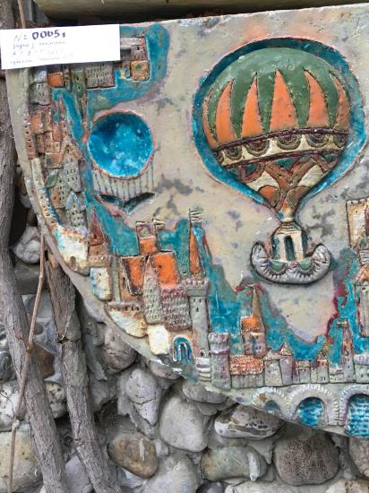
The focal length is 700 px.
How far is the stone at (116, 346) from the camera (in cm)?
81.7
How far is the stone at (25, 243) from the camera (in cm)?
85.1
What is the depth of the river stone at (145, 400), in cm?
82.4
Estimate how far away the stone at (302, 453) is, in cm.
82.8
